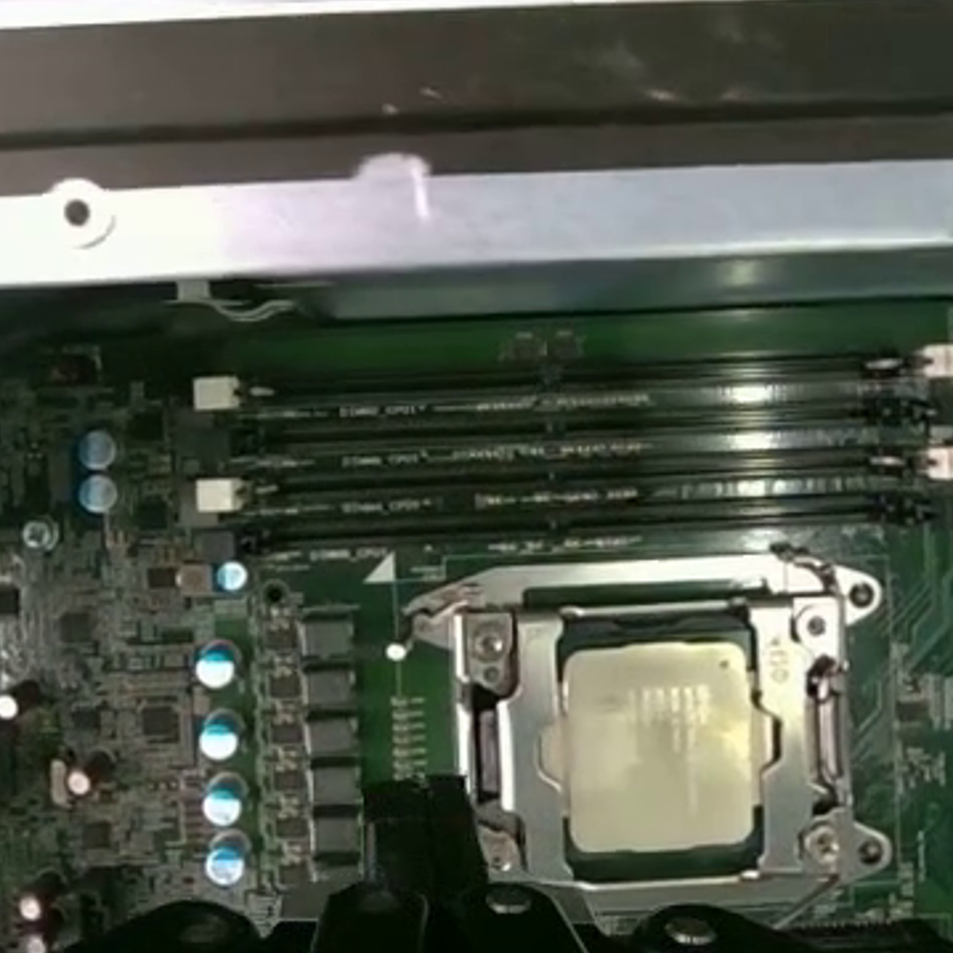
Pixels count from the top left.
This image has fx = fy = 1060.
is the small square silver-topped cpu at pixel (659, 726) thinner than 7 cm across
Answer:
yes
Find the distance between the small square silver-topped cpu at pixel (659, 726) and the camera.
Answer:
It's roughly 21.8 cm from the lens.
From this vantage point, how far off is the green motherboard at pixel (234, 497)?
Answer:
About 20.9 cm.
